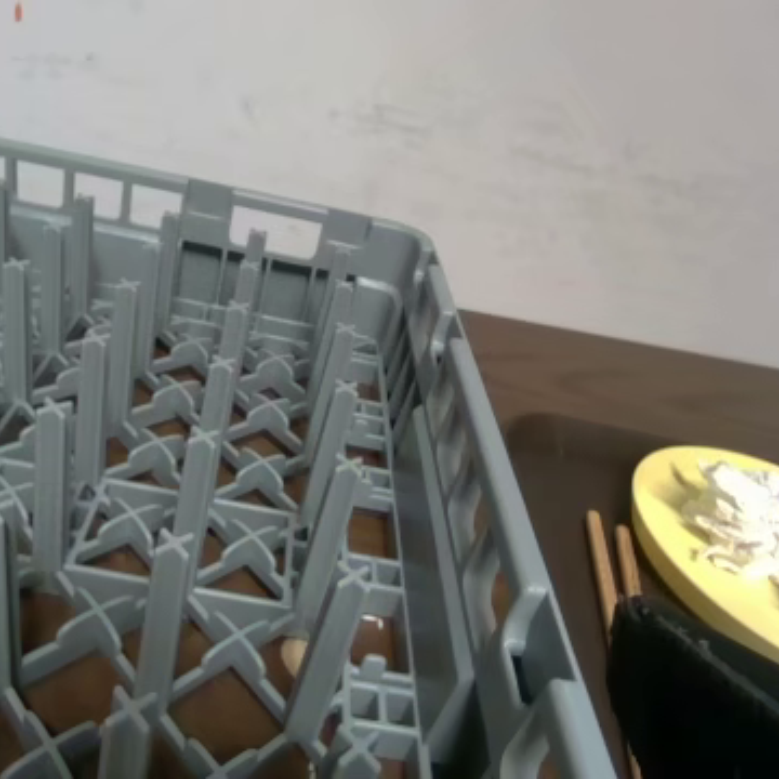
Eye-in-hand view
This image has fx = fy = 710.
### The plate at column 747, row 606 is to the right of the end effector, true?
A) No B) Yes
B

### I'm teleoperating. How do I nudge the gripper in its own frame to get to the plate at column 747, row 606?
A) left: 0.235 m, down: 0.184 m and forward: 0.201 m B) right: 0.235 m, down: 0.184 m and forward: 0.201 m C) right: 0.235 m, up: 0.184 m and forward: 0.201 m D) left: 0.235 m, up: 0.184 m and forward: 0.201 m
B

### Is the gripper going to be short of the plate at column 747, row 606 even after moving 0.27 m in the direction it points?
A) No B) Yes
A

